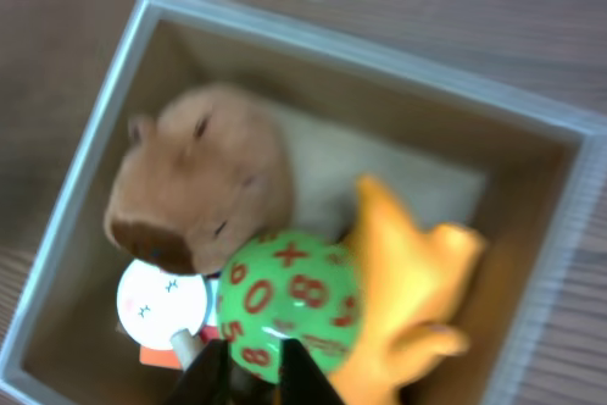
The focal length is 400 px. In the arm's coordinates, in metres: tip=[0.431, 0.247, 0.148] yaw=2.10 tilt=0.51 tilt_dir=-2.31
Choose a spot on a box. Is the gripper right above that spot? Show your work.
Box: at (539, 145)
Where the gripper would land: (270, 321)
Offset right in the picture ≈ 0.106 m
Offset up in the picture ≈ 0.068 m
Picture right, in the arm's axes = (cos(yaw), sin(yaw)) = (cos(2.10), sin(2.10)) = (-0.505, 0.863)
Picture up, in the arm's axes = (-sin(yaw), cos(yaw)) = (-0.863, -0.505)
Move = offset right × picture right + offset up × picture up = 0.106 × (-0.505, 0.863) + 0.068 × (-0.863, -0.505) = (-0.112, 0.057) m
Goal = tip + move = (0.431, 0.247) + (-0.112, 0.057) = (0.319, 0.304) m
Length of the move = √((-0.112)² + 0.057²) = 0.126 m
Lined up (within 0.02 m)? 0.126 ≥ 0.02, so no
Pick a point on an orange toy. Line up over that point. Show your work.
Orange toy: at (415, 264)
Where the gripper would land: (270, 321)
Offset right in the picture ≈ 0.062 m
Offset up in the picture ≈ 0.019 m
Picture right, in the arm's axes = (cos(yaw), sin(yaw)) = (cos(2.10), sin(2.10)) = (-0.505, 0.863)
Picture up, in the arm's axes = (-sin(yaw), cos(yaw)) = (-0.863, -0.505)
Move = offset right × picture right + offset up × picture up = 0.062 × (-0.505, 0.863) + 0.019 × (-0.863, -0.505) = (-0.048, 0.044) m
Goal = tip + move = (0.431, 0.247) + (-0.048, 0.044) = (0.383, 0.291) m
Length of the move = √((-0.048)² + 0.044²) = 0.065 m
Already lined up (within 0.02 m)? 0.065 ≥ 0.02, so no
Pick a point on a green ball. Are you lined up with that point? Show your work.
Green ball: at (290, 298)
Where the gripper would land: (270, 321)
Offset right in the picture ≈ 0.008 m
Offset up in the picture ≈ 0.008 m
Picture right, in the arm's axes = (cos(yaw), sin(yaw)) = (cos(2.10), sin(2.10)) = (-0.505, 0.863)
Picture up, in the arm's axes = (-sin(yaw), cos(yaw)) = (-0.863, -0.505)
Move = offset right × picture right + offset up × picture up = 0.008 × (-0.505, 0.863) + 0.008 × (-0.863, -0.505) = (-0.011, 0.003) m
Goal = tip + move = (0.431, 0.247) + (-0.011, 0.003) = (0.420, 0.250) m
Length of the move = √((-0.011)² + 0.003²) = 0.011 m
Lined up (within 0.02 m)? 0.011 < 0.02, so yes
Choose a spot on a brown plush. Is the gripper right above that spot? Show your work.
Brown plush: at (204, 189)
Where the gripper would land: (270, 321)
Offset right in the picture ≈ -0.027 m
Offset up in the picture ≈ 0.049 m
Picture right, in the arm's axes = (cos(yaw), sin(yaw)) = (cos(2.10), sin(2.10)) = (-0.505, 0.863)
Picture up, in the arm's axes = (-sin(yaw), cos(yaw)) = (-0.863, -0.505)
Move = offset right × picture right + offset up × picture up = -0.027 × (-0.505, 0.863) + 0.049 × (-0.863, -0.505) = (-0.029, -0.048) m
Goal = tip + move = (0.431, 0.247) + (-0.029, -0.048) = (0.402, 0.199) m
Length of the move = √((-0.029)² + (-0.048)²) = 0.056 m
Lined up (within 0.02 m)? 0.056 ≥ 0.02, so no
